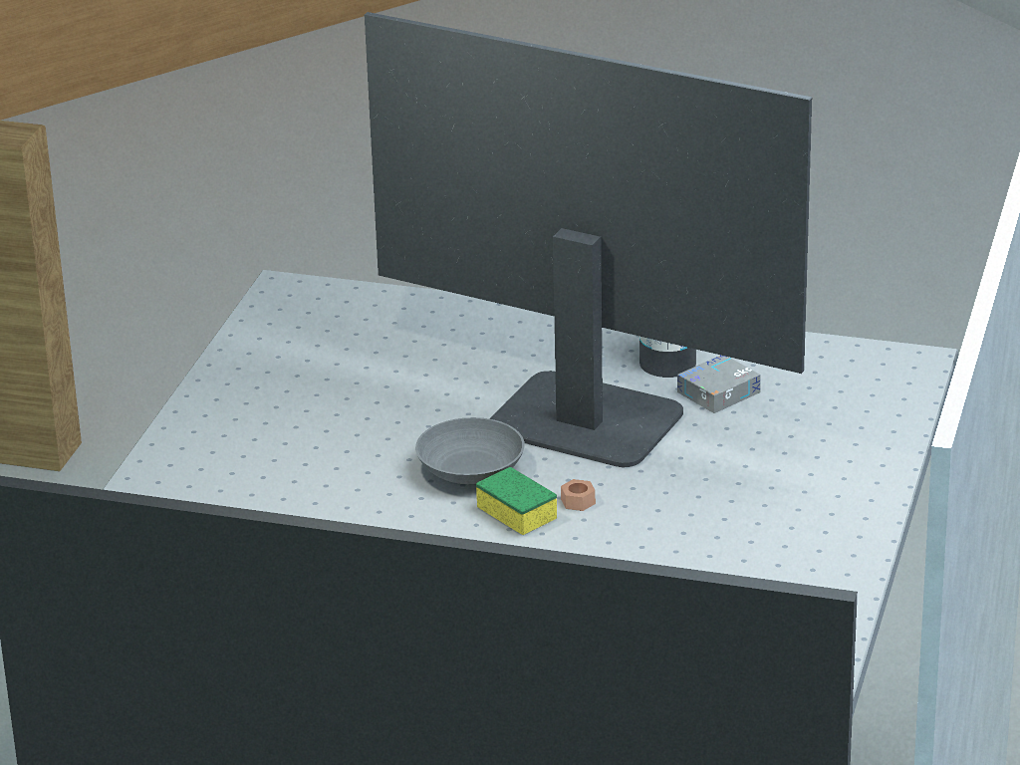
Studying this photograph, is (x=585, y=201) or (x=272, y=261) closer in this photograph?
(x=585, y=201)

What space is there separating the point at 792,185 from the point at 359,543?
69.6cm

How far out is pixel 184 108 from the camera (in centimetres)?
682.1

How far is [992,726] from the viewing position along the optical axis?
159.32 inches

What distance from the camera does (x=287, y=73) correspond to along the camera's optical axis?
697.2 centimetres

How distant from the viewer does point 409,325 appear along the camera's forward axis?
4.136m

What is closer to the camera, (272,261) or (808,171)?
(808,171)

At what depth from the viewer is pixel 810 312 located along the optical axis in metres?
5.932

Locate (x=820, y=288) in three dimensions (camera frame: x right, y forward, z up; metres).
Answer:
(0.623, 6.016, 0.189)

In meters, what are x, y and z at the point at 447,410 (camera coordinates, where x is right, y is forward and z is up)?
(-0.082, 3.936, -0.037)

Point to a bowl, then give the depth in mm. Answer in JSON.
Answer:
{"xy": [469, 449], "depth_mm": 3841}

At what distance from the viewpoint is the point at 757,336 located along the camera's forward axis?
3708 millimetres

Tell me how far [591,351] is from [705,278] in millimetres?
195

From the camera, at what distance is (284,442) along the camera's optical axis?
3.877 meters

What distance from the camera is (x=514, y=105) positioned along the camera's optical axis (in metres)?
3.717

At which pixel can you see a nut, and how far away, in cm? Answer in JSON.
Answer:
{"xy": [578, 495], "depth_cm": 371.3}

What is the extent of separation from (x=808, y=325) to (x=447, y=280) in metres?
2.098

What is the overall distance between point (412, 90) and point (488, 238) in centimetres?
21.5
